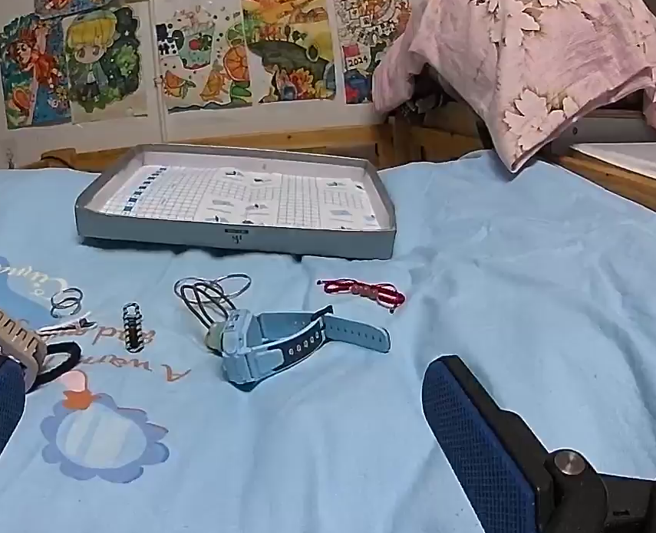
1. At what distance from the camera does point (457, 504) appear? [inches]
Point (457, 504) sits about 7.5 in away.
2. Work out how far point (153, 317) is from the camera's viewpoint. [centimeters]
Approximately 36.2 cm.
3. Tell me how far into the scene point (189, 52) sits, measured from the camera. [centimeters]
Estimated at 126.7 cm.
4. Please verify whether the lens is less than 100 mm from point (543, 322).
no
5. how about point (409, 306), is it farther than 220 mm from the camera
yes
